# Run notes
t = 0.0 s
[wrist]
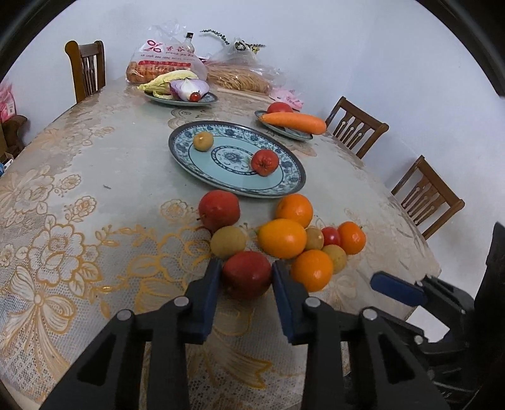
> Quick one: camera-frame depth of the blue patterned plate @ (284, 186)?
I'd say 9 inches.
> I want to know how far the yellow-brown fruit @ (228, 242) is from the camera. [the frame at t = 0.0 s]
Depth: 5 inches.
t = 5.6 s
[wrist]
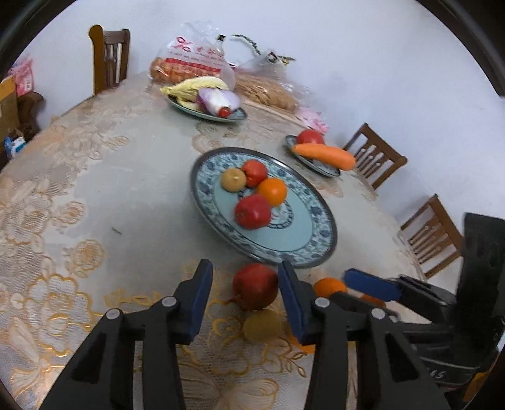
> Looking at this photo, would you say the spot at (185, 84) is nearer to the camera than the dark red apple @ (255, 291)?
No.
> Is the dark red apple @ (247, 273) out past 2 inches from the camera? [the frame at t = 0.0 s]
Yes.
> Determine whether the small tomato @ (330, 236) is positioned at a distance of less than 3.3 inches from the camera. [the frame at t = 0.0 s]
No.
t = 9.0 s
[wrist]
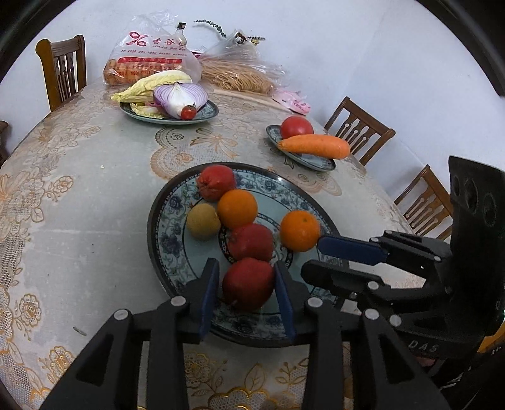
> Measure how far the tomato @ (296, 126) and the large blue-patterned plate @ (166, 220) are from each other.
I'd say 11 inches.
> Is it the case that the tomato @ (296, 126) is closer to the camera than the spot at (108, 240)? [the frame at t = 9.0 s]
No.
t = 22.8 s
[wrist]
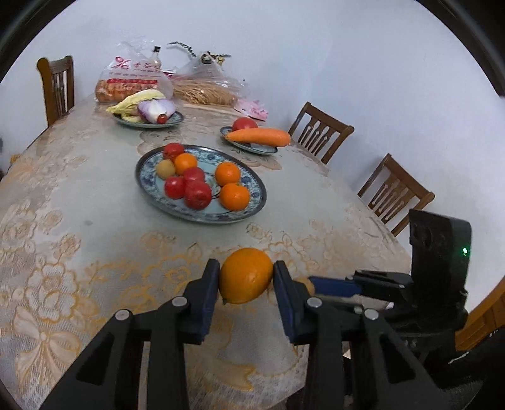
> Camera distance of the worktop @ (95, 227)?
Depth: 6 inches.
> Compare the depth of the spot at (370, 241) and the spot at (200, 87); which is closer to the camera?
Going with the spot at (370, 241).
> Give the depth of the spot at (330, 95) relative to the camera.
The camera is 47 inches from the spot at (330, 95).
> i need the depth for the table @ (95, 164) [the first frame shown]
The table @ (95, 164) sits about 6 inches away.
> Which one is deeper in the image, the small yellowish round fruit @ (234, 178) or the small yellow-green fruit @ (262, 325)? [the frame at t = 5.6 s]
The small yellowish round fruit is further.
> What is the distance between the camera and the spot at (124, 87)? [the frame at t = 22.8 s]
It's about 16 inches away.
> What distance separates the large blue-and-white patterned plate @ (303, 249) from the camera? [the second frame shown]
Approximately 7 inches.
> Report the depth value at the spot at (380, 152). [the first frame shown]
41 inches, roughly.
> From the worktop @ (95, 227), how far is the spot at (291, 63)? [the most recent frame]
Somewhere around 63 inches.
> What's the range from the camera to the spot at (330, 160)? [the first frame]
Its depth is about 15 inches.
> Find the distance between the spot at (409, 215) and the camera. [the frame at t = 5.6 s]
35 inches or so.
